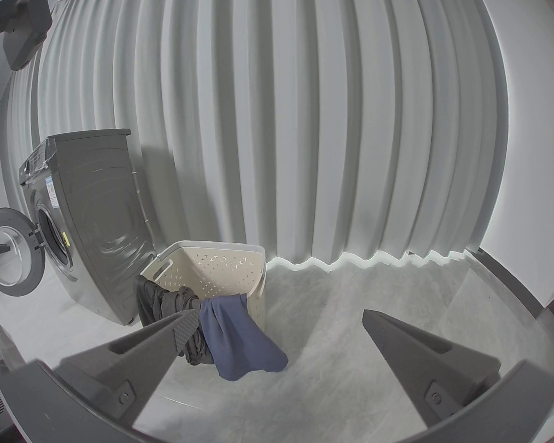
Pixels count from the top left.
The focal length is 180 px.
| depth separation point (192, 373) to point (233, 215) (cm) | 48 |
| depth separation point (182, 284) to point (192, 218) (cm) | 31 |
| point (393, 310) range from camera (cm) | 69 |
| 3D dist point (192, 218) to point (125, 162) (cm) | 47 |
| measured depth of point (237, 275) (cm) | 68 |
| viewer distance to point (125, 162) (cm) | 64 |
